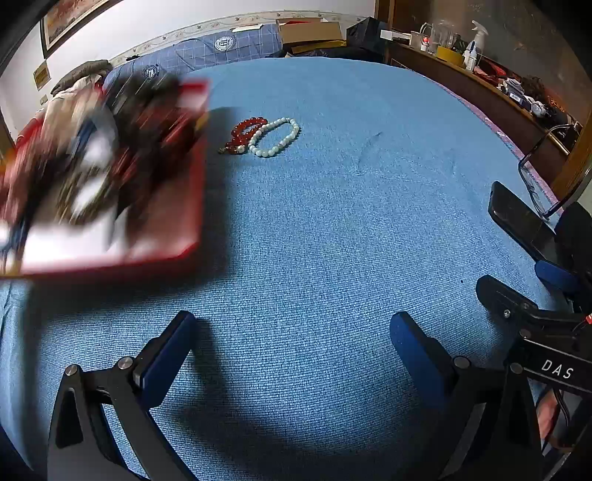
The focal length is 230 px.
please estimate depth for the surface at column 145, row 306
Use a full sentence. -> In camera coordinates, the surface at column 145, row 306 has a depth of 0.115 meters.
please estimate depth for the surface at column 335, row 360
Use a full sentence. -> In camera coordinates, the surface at column 335, row 360 has a depth of 0.102 meters.
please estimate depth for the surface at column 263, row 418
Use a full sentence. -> In camera coordinates, the surface at column 263, row 418 has a depth of 0.085 meters.
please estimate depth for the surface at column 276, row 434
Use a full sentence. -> In camera coordinates, the surface at column 276, row 434 has a depth of 0.080 meters.
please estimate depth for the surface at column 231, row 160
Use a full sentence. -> In camera coordinates, the surface at column 231, row 160 has a depth of 0.188 meters.
